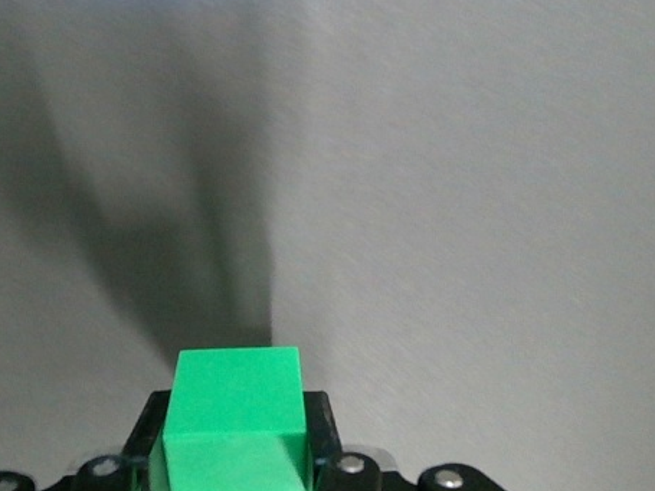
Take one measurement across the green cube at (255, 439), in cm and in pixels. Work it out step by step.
Real size ≈ 3.4 cm
Edge pixels: (163, 444), (307, 437)
Size in the image = √((307 − 163)² + (444 − 437)²) = 144 px
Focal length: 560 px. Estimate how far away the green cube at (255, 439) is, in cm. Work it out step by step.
Distance from the camera = focal length × real size / size in the image = 560 × 3.4 / 144 = 13.2 cm
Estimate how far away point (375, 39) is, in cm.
14.5
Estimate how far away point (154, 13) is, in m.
0.136
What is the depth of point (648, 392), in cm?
21.0
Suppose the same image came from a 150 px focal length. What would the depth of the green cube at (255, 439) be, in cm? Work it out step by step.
Distance from the camera = focal length × real size / size in the image = 150 × 3.4 / 144 = 3.5 cm
